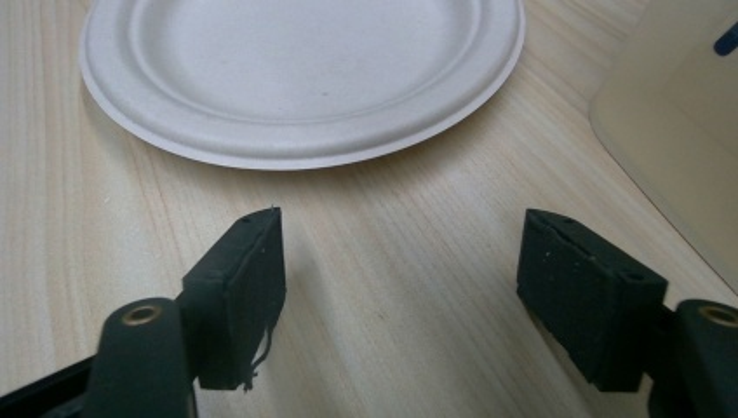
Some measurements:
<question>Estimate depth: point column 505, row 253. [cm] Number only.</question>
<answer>11.3</answer>
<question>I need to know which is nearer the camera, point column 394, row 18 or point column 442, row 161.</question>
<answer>point column 442, row 161</answer>
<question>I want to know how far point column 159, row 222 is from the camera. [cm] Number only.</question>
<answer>11.9</answer>
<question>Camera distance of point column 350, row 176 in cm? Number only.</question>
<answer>12.7</answer>
